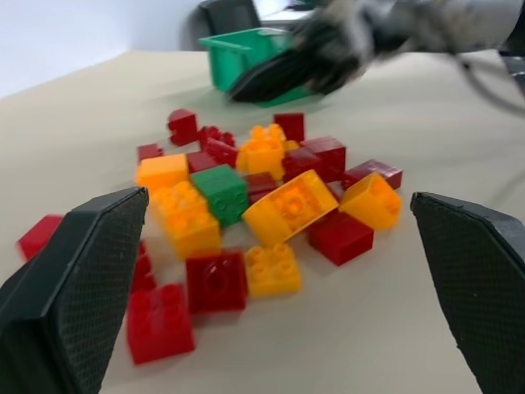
the depth move for the teal-green plastic storage bin at pixel column 234, row 52 to reach the orange-yellow brick at pixel column 370, row 201, relative to the camera, is closer
In camera directions, the orange-yellow brick at pixel column 370, row 201 must be moved to the green block at pixel column 223, row 187 by 9.8 centimeters left, 0.9 centimeters up and 1.9 centimeters forward.
If the orange-yellow brick at pixel column 370, row 201 were picked up and set down at the teal-green plastic storage bin at pixel column 234, row 52, it would have traveled across the image to the left.
